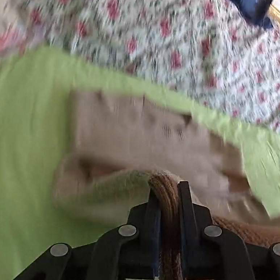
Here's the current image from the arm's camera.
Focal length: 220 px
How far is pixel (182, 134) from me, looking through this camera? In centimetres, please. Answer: around 56.0 centimetres
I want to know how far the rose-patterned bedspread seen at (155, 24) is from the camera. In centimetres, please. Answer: around 53.0 centimetres
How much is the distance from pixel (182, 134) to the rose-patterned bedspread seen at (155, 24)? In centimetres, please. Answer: around 29.8 centimetres
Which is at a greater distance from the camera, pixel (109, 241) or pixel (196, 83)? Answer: pixel (196, 83)
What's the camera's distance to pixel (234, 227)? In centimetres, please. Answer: around 14.3 centimetres
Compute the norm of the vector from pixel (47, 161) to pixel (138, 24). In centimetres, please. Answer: around 40.4 centimetres
